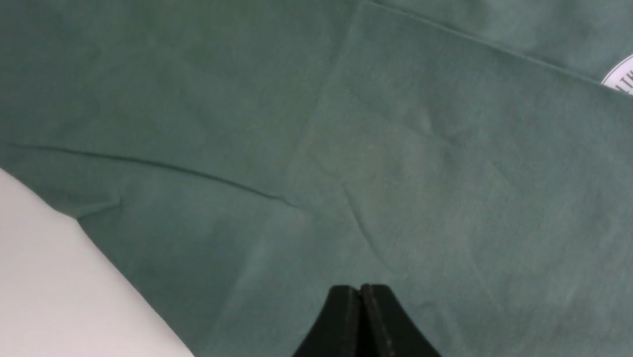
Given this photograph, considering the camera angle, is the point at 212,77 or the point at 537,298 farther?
the point at 212,77

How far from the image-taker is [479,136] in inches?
8.96

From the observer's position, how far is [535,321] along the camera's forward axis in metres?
0.209

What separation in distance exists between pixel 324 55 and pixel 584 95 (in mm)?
117

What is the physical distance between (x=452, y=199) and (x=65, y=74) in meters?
0.211

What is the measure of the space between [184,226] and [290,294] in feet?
0.200

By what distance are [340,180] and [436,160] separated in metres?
0.044

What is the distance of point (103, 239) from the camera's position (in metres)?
0.259

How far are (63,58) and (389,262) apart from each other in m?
0.203

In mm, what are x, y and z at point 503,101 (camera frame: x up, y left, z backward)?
(34, -83, -228)

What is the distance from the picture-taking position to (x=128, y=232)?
25.6 cm

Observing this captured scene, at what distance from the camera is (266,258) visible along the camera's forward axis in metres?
0.239

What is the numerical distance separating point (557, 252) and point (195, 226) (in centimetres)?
16.2

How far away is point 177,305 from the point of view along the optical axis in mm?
244

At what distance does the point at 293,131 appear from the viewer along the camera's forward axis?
24.8cm

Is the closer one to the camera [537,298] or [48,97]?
[537,298]

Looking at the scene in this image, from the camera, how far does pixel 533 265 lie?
0.701ft

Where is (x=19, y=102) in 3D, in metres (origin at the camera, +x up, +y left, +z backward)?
(0.040, 0.156, -0.283)

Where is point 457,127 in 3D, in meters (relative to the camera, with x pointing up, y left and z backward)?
(0.023, -0.063, -0.230)

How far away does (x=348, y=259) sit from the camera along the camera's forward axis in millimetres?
230

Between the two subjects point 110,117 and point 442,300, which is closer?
point 442,300
